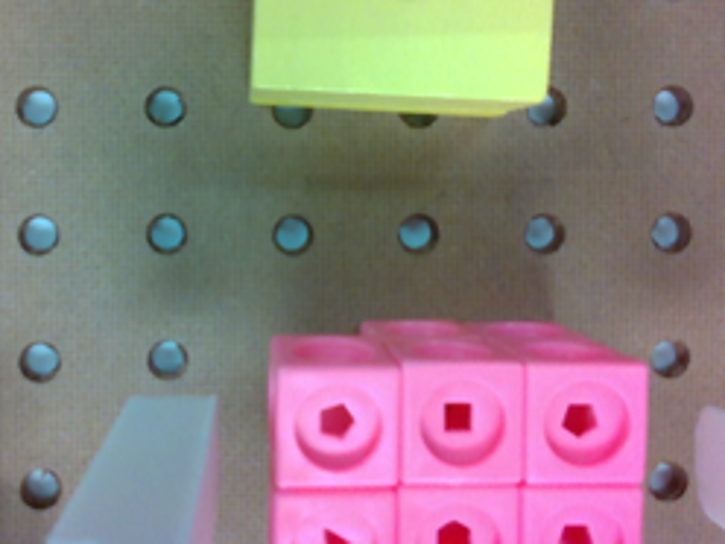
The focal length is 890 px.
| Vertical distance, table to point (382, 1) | 32 millimetres |
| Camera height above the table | 179 millimetres |
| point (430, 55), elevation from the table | 32 millimetres |
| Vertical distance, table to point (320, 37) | 32 millimetres |
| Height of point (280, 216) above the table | 0 millimetres |
